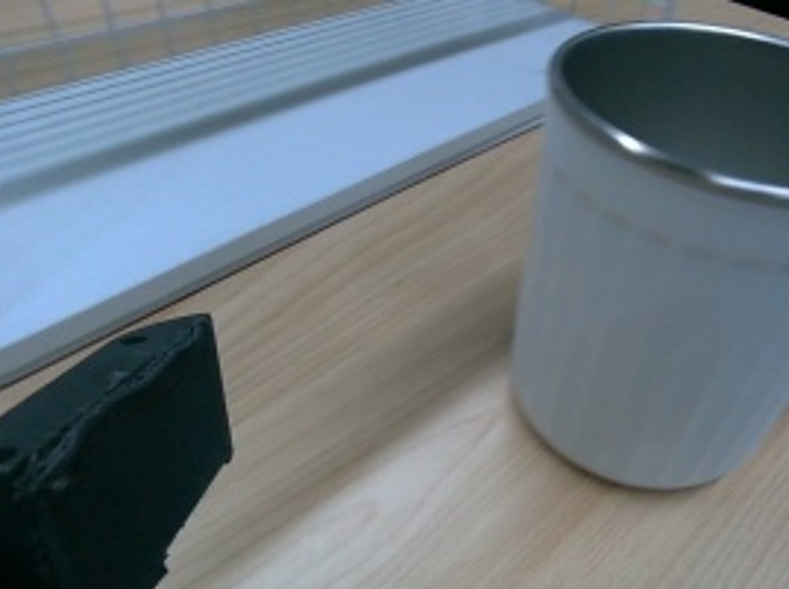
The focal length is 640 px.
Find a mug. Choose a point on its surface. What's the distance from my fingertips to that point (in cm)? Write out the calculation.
Where the fingertips would meet: pixel (543, 363), depth ≈ 11.2 cm
Mug: pixel (687, 326), depth ≈ 14.0 cm
Forward = object depth - fingertip depth = 14.0 - 11.2 = 2.8 cm
Right of the fingertips ≈ 3.4 cm
Down from the fingertips ≈ -0.8 cm
Straight-line distance = √(forward² + right² + down²) = √(2.8² + 3.4² + (-0.8)²) = 4.5 cm
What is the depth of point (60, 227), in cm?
23.2
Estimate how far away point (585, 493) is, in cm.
18.7
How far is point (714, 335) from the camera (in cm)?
14.0
